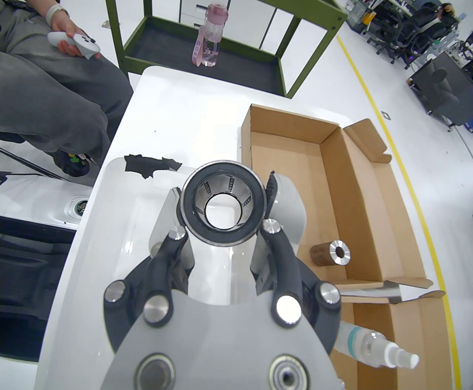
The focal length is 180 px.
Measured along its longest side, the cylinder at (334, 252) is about 0.06 meters.
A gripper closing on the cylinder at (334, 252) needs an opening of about 0.04 meters.
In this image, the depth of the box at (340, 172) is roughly 0.37 meters.
